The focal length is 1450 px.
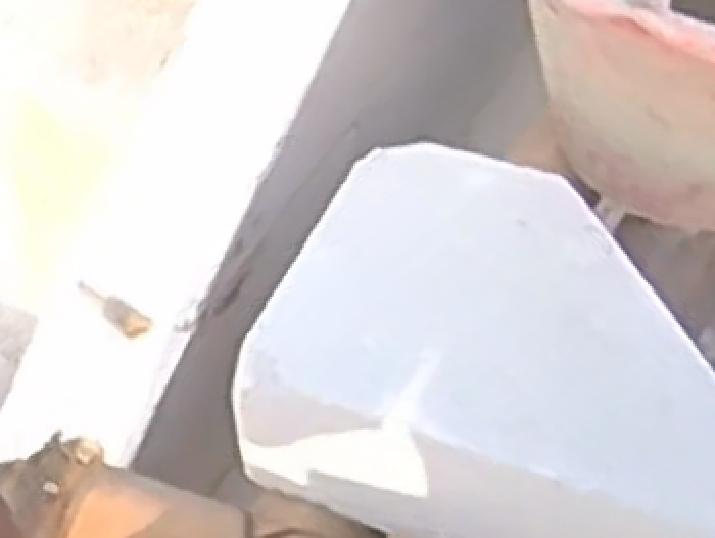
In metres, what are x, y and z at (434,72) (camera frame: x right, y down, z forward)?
(0.061, -0.155, 1.139)

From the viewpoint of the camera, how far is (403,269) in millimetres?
789

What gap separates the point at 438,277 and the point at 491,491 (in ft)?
0.390

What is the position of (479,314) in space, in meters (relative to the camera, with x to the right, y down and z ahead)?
(0.064, 0.023, 0.769)

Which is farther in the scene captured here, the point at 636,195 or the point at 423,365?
the point at 636,195

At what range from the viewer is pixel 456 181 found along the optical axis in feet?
2.704

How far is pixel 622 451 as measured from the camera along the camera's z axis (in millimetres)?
706

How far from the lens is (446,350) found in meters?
0.755

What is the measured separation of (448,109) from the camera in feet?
3.939

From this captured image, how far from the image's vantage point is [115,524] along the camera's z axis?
0.774 meters

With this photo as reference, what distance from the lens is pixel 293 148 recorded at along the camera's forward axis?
955 millimetres

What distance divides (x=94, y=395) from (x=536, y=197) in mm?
307

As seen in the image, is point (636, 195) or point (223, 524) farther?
point (636, 195)

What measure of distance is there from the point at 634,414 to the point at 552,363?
0.051m

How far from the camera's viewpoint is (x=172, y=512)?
30.60 inches

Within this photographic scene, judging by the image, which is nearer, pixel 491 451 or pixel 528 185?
pixel 491 451

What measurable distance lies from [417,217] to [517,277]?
6.7 cm

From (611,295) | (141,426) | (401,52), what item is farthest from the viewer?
(401,52)

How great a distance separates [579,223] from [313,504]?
0.211m

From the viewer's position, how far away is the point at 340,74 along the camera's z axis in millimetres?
977

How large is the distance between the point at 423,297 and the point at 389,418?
7.9cm

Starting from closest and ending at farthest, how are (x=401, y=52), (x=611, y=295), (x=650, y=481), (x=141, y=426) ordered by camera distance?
1. (x=650, y=481)
2. (x=611, y=295)
3. (x=141, y=426)
4. (x=401, y=52)

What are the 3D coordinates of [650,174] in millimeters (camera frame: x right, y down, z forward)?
(182, -59, 908)
